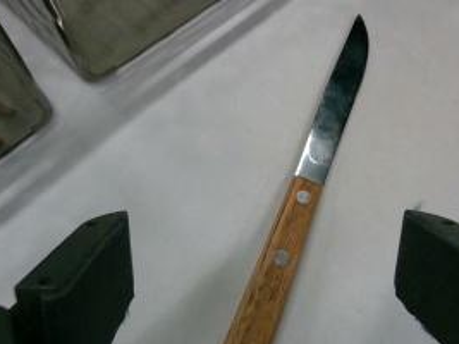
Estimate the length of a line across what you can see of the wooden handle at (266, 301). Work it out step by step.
Physical span ≈ 1.5 cm
Edge pixels: (244, 293), (283, 308)
Span in pixels = √((283 - 244)² + (308 - 293)²) = 42 px
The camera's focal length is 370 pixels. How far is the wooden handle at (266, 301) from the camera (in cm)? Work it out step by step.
Distance = focal length × physical span / span in pixels = 370 × 1.5 / 42 = 13.2 cm
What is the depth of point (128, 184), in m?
0.160
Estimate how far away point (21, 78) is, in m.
0.143
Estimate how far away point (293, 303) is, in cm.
14.4
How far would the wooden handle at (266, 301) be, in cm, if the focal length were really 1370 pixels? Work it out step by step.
Distance = focal length × physical span / span in pixels = 1370 × 1.5 / 42 = 48.9 cm
